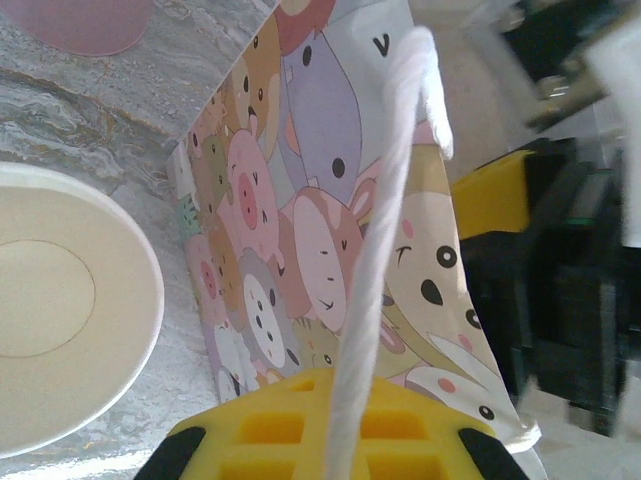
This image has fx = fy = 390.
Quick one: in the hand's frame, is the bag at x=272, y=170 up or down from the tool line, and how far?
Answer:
Up: 27 millimetres.
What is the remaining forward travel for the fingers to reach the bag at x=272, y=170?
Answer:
About 93 millimetres.
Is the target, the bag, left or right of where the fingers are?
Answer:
Left.
